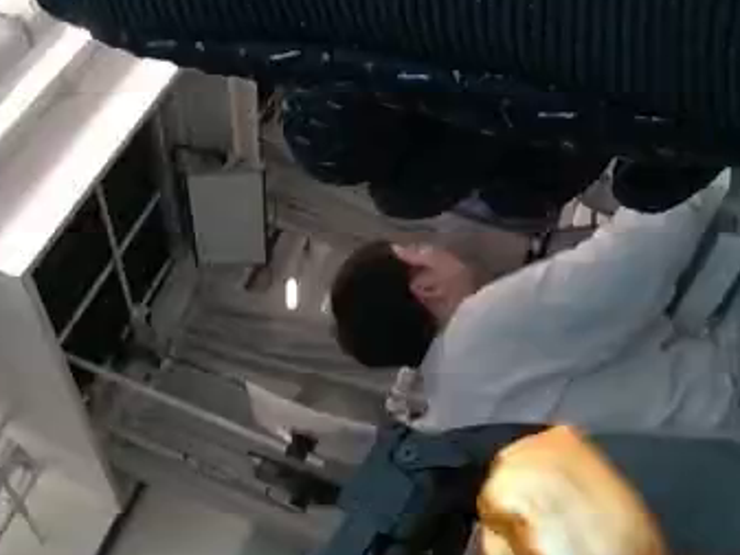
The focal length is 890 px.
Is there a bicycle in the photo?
No, there isn't.
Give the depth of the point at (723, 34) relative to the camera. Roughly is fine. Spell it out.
eight centimetres
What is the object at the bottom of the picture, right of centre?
It is a golden-brown and cream object that looks like a piece of bread.
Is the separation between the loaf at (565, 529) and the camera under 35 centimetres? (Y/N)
Y
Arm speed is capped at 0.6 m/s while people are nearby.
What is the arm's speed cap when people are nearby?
The arm's speed is capped at 0.6 m/s when people are nearby.
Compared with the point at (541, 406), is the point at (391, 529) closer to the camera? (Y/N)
Y
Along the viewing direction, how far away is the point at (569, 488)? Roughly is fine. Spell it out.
twenty-seven centimetres
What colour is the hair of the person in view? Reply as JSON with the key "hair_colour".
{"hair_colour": "dark brown or black"}
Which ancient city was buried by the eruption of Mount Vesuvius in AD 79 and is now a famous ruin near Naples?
The city was Pompeii.
